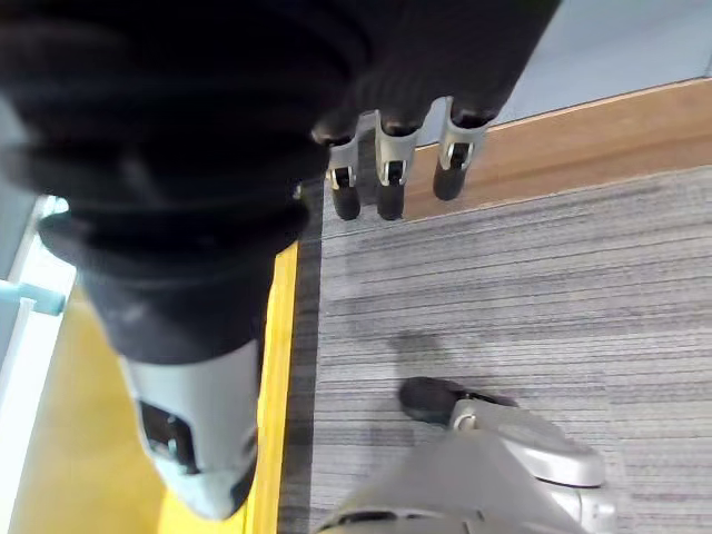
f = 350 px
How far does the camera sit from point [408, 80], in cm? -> approx. 8 cm
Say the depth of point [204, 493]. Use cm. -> approx. 8 cm
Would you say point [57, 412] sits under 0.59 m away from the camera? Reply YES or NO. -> YES
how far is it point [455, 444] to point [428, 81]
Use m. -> approx. 0.18 m
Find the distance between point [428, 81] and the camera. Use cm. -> approx. 8 cm
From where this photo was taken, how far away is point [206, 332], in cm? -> approx. 6 cm
